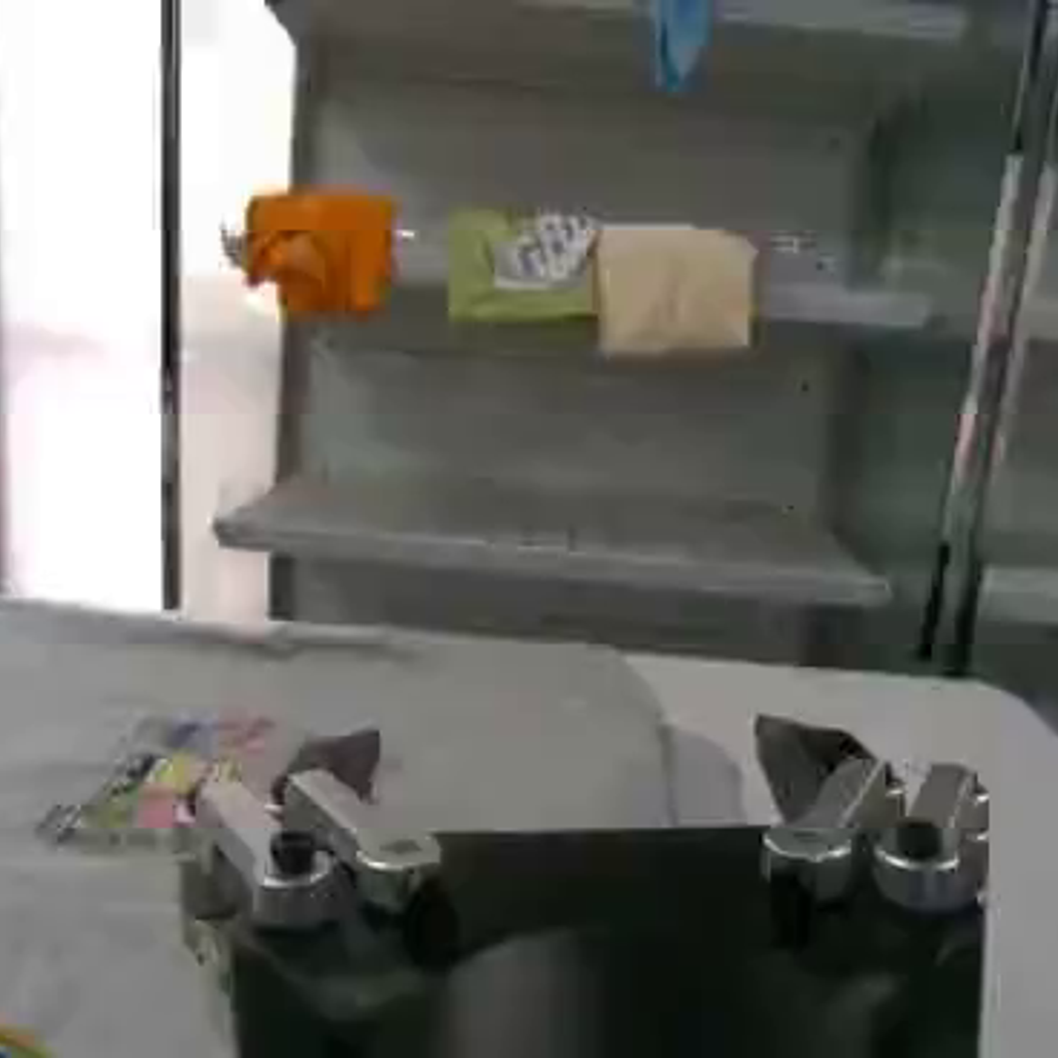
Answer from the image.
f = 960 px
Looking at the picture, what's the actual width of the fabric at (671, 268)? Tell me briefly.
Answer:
The real-world width of the fabric at (671, 268) is close to 18.9 cm.
